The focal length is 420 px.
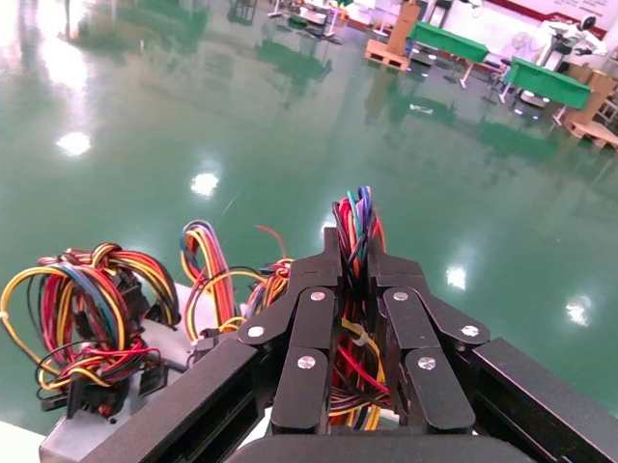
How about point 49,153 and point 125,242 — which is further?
point 49,153

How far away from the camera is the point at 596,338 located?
6.880ft

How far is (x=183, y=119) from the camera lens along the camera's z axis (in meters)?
2.688

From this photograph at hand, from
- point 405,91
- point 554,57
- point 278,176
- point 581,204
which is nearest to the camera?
point 278,176

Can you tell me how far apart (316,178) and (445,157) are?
1352 millimetres

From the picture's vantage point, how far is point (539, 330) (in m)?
2.032

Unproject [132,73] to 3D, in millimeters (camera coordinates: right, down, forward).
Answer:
(-1238, -1111, 3007)

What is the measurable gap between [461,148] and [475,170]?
1.210 feet

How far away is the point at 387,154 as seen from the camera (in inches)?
121.93

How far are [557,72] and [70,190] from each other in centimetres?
596.7

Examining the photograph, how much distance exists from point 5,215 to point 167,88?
1.626 meters

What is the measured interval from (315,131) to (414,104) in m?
1.565

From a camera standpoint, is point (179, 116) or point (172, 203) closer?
point (172, 203)

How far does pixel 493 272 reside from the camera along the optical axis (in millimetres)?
2321

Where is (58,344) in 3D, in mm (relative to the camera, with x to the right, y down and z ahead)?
(-176, 80, 300)

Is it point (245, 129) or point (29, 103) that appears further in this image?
point (245, 129)

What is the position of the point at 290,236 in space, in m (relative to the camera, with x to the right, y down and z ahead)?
(-0.090, 0.026, 2.052)

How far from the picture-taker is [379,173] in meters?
2.854

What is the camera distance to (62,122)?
2.290 meters

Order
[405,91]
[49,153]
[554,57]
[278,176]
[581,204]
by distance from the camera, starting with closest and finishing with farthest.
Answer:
[49,153] → [278,176] → [581,204] → [405,91] → [554,57]

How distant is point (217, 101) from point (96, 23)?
1499 millimetres

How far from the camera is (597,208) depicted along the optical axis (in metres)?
3.399

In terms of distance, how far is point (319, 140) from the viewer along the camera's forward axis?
2.965 metres
